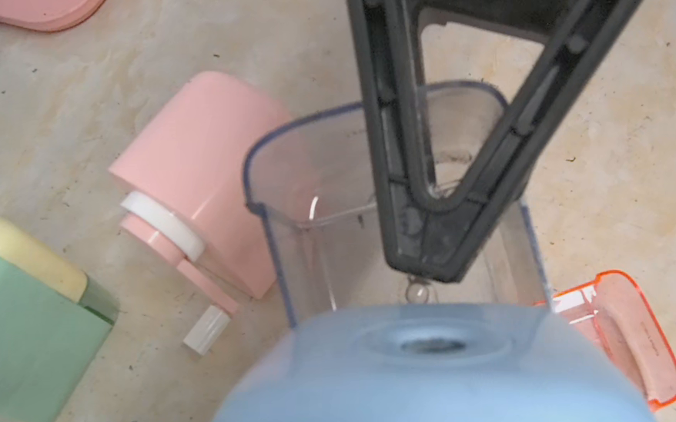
the point at column 674, row 136 / the point at column 52, row 200 distance (millimeters): 347
camera depth of the point at column 550, row 249 (millimeters): 244
the point at column 356, row 50 depth from viewpoint (millimeters): 94
the point at column 52, row 200 compared to the point at column 674, row 136, nearer: point at column 674, row 136
less depth (the point at column 45, row 171 vs the point at column 155, row 264): point at column 155, row 264
